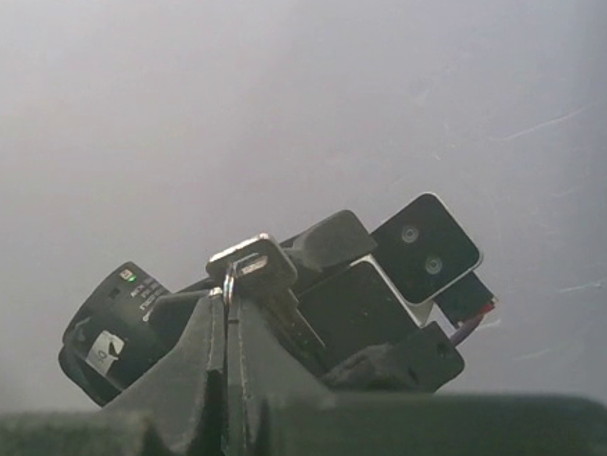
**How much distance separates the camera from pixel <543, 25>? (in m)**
~0.663 m

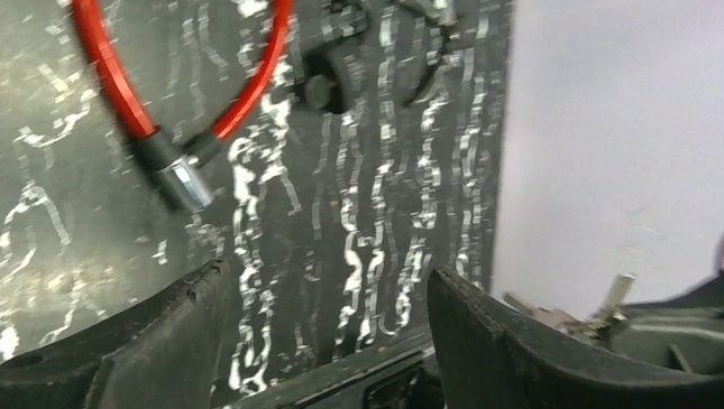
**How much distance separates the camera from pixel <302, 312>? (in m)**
~0.446 m

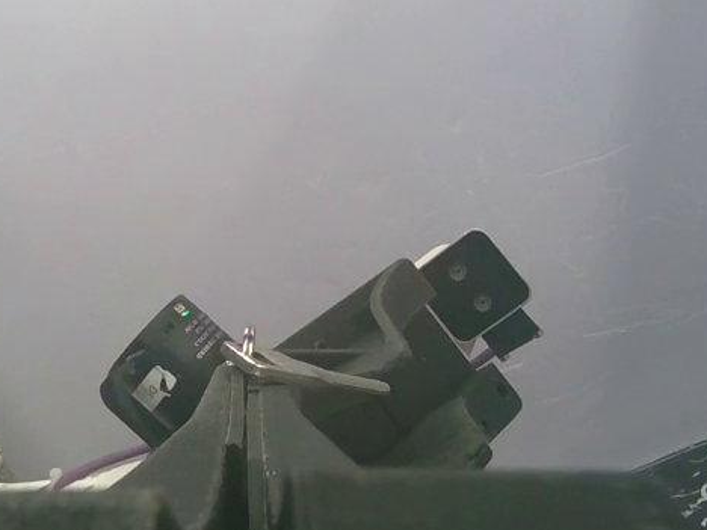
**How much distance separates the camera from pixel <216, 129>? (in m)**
~0.650 m

